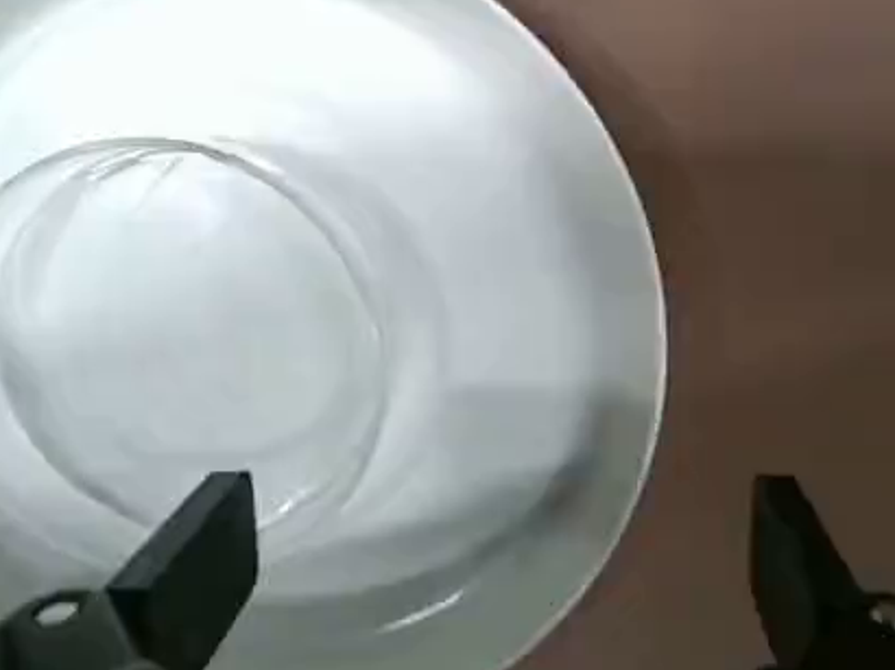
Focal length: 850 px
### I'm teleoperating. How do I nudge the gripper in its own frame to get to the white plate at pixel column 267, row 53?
Go 5.4cm left, 8.1cm up and 3.5cm forward.

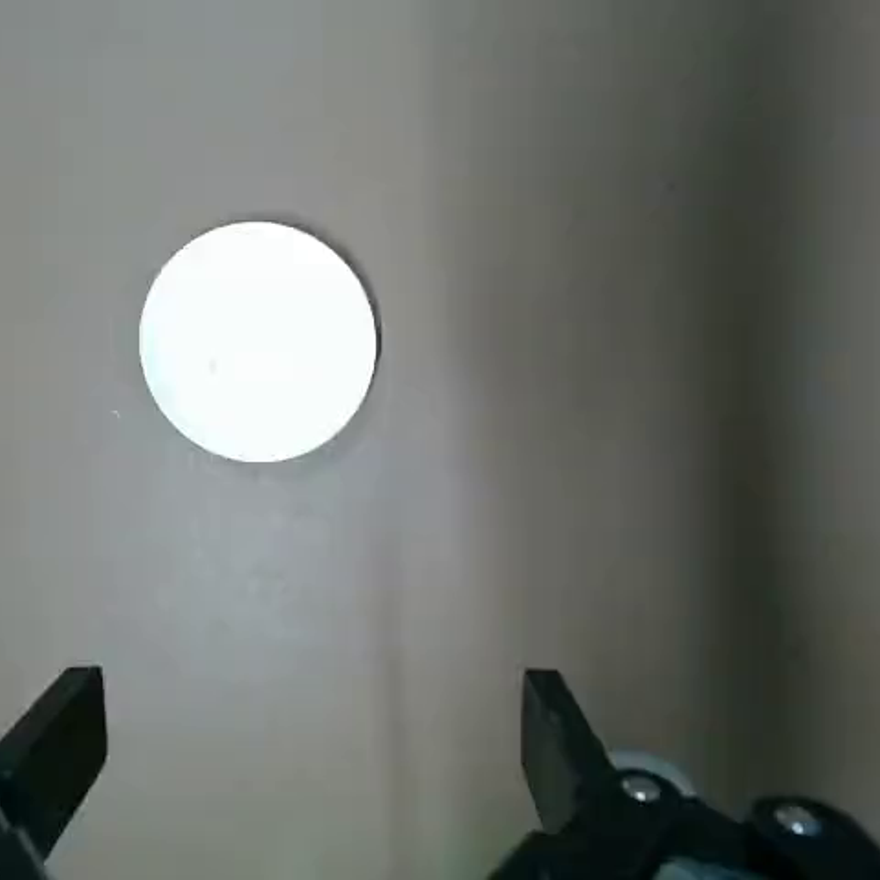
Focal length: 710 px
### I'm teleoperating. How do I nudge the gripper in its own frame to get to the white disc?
Go 7.8cm left, 10.1cm up and 42.6cm forward.

